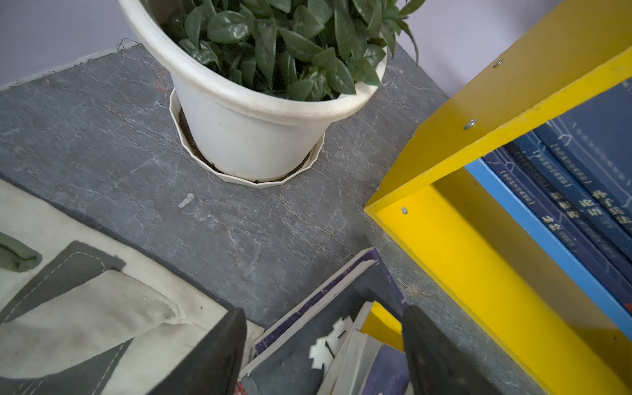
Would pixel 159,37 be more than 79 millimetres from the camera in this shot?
yes

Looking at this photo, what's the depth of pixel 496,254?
33.4 centimetres

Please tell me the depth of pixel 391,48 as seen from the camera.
14.0 centimetres

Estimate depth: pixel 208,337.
7.2 centimetres

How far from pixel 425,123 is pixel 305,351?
33.4 centimetres

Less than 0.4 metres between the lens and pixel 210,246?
yes

